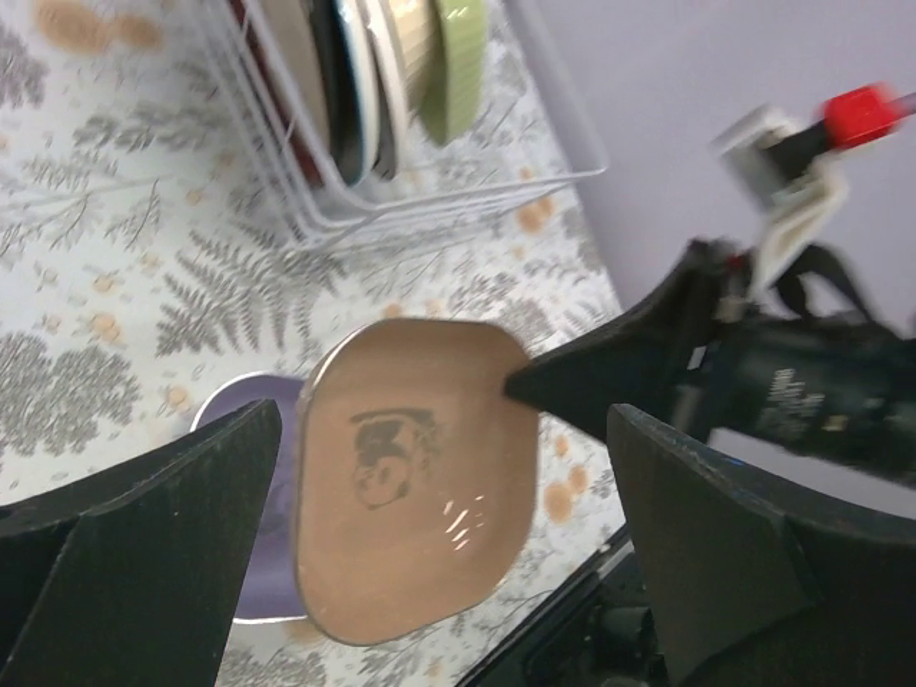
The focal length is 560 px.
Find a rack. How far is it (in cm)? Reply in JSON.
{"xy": [468, 182], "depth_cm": 57.3}
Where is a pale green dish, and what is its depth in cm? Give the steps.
Position in the image: (450, 106)
Opposite edges: (430, 69), (482, 74)
Apparent span = √((482 - 430)² + (74 - 69)²) = 52 px
Actual span ≈ 3.5 cm
Distance from the camera = focal length · actual span / apparent span = 560 · 3.5 / 52 = 37.7 cm
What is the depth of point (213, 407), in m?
0.333
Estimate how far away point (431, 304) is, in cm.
50.0
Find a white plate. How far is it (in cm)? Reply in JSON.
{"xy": [364, 89], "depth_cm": 29.9}
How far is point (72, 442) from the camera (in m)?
0.306
